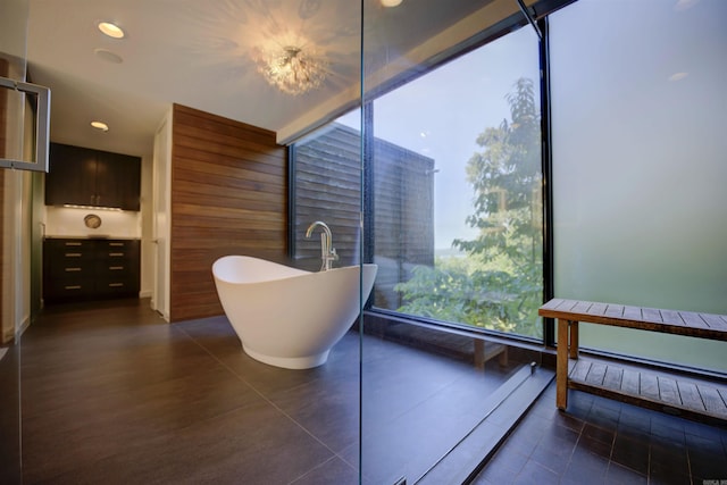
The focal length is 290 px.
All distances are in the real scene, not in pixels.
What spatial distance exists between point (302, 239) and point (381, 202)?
8.79 feet

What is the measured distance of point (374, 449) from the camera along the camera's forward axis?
976mm

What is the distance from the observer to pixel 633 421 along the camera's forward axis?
132 cm

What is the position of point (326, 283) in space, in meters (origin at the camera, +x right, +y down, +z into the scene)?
(-0.22, 0.24, 1.71)

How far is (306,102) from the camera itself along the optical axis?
3.09 meters

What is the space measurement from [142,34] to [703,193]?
11.9ft

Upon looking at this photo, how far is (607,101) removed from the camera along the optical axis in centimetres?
177

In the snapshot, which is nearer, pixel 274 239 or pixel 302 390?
pixel 302 390

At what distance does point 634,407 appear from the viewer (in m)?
1.44

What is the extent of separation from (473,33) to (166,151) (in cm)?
327

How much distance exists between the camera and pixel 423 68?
157 centimetres

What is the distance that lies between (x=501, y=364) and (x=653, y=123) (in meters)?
1.62

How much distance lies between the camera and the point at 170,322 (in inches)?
121

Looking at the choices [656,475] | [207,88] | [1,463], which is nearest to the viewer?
[1,463]

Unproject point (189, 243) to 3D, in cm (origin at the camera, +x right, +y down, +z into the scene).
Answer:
(-193, 1, 318)

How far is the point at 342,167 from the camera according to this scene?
288 cm

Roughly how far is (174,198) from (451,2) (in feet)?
9.99

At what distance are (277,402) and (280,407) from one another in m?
0.05

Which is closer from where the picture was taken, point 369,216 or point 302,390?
point 369,216

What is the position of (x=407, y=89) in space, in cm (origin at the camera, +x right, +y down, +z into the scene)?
(21, -74, 139)

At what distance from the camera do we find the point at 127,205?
457 cm

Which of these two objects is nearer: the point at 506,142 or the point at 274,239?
the point at 506,142

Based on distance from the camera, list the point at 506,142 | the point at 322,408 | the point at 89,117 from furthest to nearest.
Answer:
1. the point at 89,117
2. the point at 506,142
3. the point at 322,408
